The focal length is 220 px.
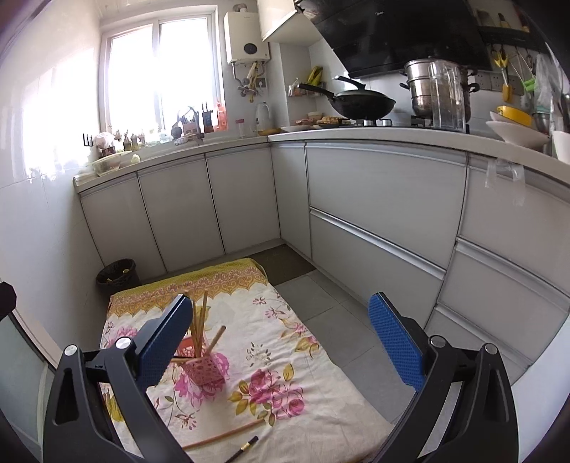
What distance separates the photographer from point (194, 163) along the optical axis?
1.11 metres

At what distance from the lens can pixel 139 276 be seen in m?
1.15

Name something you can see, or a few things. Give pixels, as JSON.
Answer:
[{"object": "dark chopstick", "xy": [244, 447]}, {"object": "wooden chopstick", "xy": [224, 435]}]

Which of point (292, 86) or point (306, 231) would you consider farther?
point (292, 86)

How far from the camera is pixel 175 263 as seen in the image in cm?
124.8

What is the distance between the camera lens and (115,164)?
104.5 cm

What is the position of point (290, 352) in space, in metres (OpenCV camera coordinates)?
(0.021, 0.275, 0.465)

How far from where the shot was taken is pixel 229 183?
1244 mm

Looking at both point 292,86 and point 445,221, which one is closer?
point 445,221

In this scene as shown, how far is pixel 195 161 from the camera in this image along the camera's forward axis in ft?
3.63

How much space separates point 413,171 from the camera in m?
0.52

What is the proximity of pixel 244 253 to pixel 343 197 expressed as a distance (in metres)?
0.85

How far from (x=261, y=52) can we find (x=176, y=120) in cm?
89.1

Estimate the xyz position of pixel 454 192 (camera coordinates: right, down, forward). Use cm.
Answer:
(43.3, -10.7, 41.4)

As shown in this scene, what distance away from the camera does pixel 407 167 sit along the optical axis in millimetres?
528

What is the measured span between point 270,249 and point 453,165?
130.4cm

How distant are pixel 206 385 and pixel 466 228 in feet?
2.38

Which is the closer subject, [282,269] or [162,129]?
[282,269]
